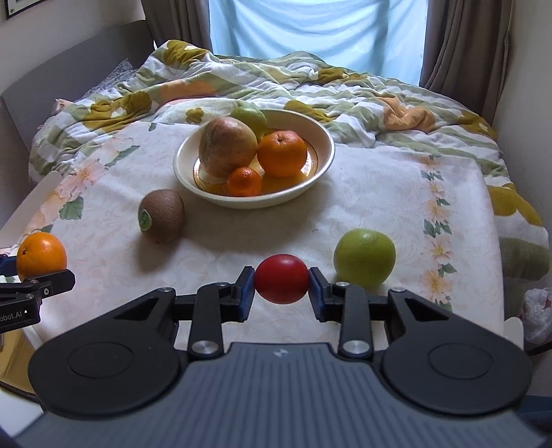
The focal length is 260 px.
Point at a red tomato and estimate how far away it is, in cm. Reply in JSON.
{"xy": [280, 279], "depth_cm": 12.2}
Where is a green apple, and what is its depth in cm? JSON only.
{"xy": [365, 254], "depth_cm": 18.7}
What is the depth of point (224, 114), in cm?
76.1
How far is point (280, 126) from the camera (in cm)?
37.0
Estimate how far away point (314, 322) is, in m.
0.194
